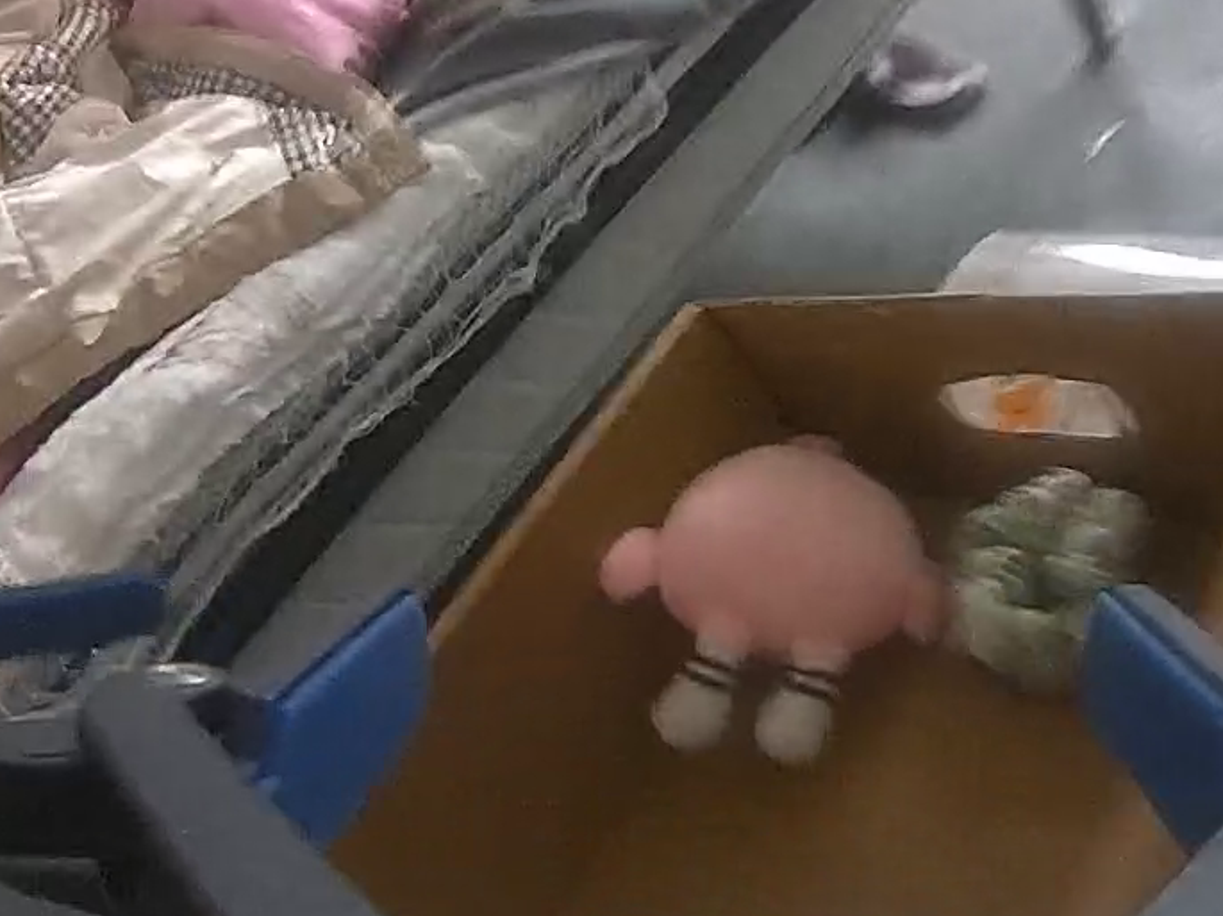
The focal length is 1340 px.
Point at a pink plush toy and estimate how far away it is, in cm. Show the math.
Location: (784, 550)
Edge pixels: (662, 691), (900, 505)
Apparent size = sqrt((900 - 662)^2 + (691 - 505)^2) = 302 px
Real size: about 11.0 cm
Depth = focal length * real size / apparent size = 1340 * 11.0 / 302 = 48.8 cm
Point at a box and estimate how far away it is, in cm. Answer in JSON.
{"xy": [963, 824], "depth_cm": 41.8}
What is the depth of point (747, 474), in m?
0.494
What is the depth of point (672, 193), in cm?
107.0
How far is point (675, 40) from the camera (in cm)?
94.8
